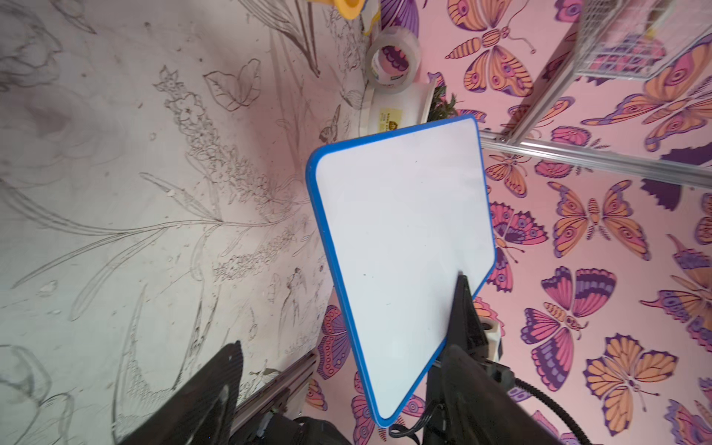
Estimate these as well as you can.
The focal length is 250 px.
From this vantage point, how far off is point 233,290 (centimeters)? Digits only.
26.9
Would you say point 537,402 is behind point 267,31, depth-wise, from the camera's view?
yes
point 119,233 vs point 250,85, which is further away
point 250,85
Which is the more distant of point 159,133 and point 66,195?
point 159,133
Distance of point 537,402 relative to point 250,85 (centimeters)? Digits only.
86.2
